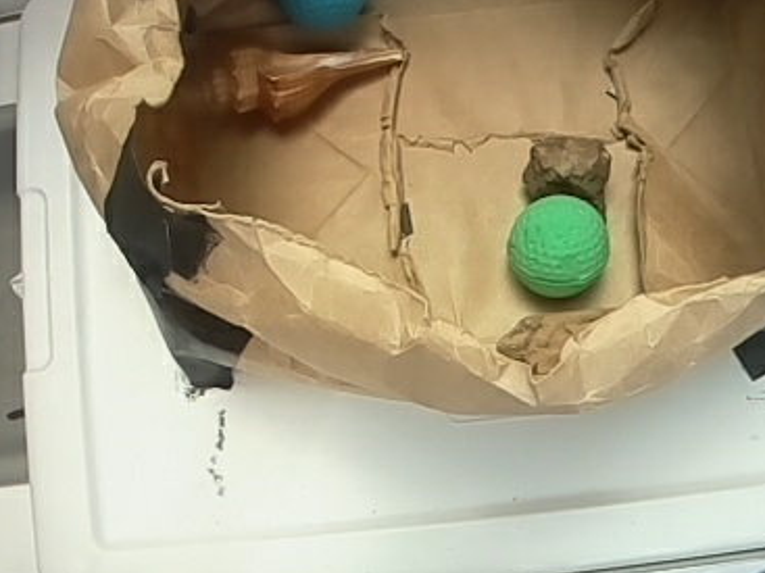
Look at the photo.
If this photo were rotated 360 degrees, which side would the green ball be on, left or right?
right

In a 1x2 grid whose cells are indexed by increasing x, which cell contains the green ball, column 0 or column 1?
column 1

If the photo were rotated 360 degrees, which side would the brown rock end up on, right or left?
right

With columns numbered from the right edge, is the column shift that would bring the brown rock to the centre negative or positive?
positive

